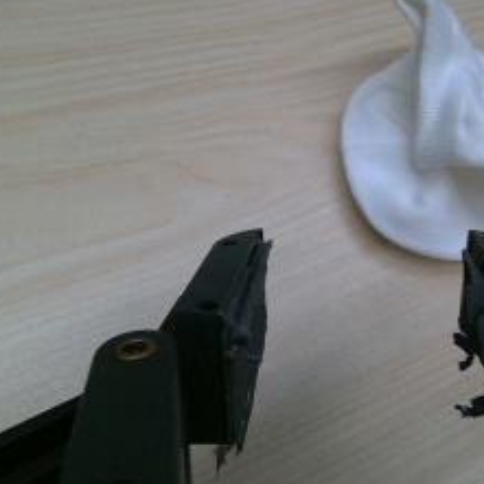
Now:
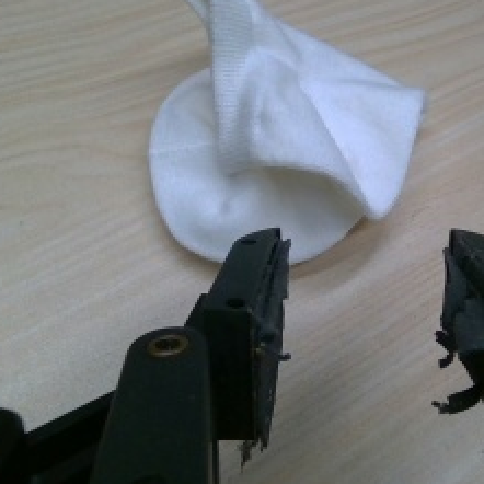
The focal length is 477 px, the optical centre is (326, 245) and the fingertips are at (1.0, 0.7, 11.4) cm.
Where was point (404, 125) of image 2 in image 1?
out of view
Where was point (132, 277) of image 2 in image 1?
[328, 255]
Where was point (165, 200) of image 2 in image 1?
[361, 188]
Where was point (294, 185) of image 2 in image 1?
[473, 186]
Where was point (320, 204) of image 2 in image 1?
out of view
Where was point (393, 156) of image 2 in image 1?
out of view
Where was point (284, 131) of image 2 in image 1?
out of view
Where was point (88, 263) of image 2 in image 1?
[289, 239]
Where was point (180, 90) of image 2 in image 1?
[365, 89]
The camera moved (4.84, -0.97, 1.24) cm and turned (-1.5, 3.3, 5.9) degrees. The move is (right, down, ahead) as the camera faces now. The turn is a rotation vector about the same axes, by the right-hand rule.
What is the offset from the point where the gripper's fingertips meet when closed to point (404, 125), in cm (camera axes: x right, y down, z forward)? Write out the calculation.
Match in image 1: out of view, so can't triangulate
Depth by eye ≈ 15.6 cm
Right of the camera = (x − centre x) × depth / focal length = (404 − 326) × 15.6 / 477 = 2.6 cm
Down from the camera = (y − centre y) × depth / focal length = (125 − 245) × 15.6 / 477 = -3.9 cm
Offset = (right, down, depth) − fingertips = (2.6, -3.9, 15.6) − (1.0, 0.7, 11.4) = (1.6, -4.6, 4.2) cm
If I closed now, would that point be between the fingertips? no
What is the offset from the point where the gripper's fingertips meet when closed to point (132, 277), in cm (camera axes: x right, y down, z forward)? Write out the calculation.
Match in image 1: (328, 255)
Lens distortion: small
Corrected for the turn = (328, 255) rotated by (1.5, -3.3, -5.9) degrees = (301, 244)
Disparity in x = 301 − 132 = 169 px
Pixels from centre = 301 − 326 = -25 px
Depth = (focal length × move right − pixels from centre × move ahead) / disparity = (477 × 4.84 − (-25) × 1.24) / 169 = (2308.68 − (-31)) / 169 = 2339.68 / 169 = 13.8 cm
Right of the camera = (x − centre x) × depth / focal length = (132 − 326) × 13.8 / 477 = -5.6 cm
Down from the camera = (y − centre y) × depth / focal length = (277 − 245) × 13.8 / 477 = 0.9 cm
Offset = (right, down, depth) − fingertips = (-5.6, 0.9, 13.8) − (1.0, 0.7, 11.4) = (-6.6, 0.2, 2.4) cm
If I closed now, would that point be between the fingertips? no
